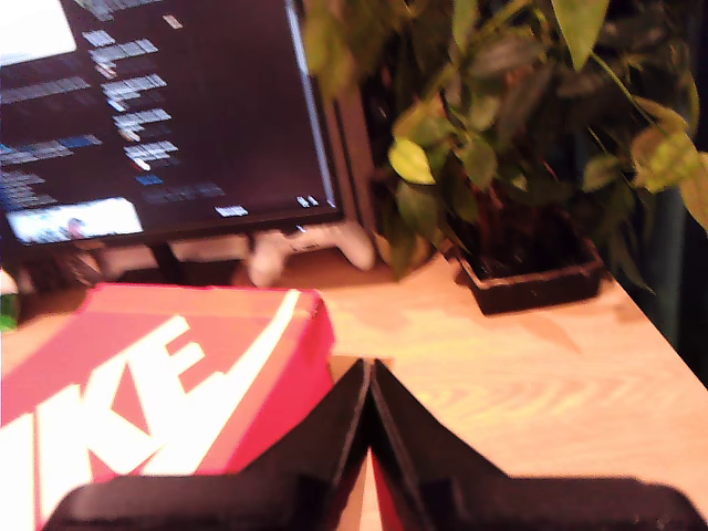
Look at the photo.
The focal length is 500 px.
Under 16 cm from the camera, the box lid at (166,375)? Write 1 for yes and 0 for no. 0
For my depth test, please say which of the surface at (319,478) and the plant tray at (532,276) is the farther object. the plant tray at (532,276)
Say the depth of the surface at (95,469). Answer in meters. about 0.285 m
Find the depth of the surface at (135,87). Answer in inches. about 18.5 in
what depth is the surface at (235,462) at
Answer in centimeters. about 28.2 cm
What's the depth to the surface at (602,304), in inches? about 19.6 in
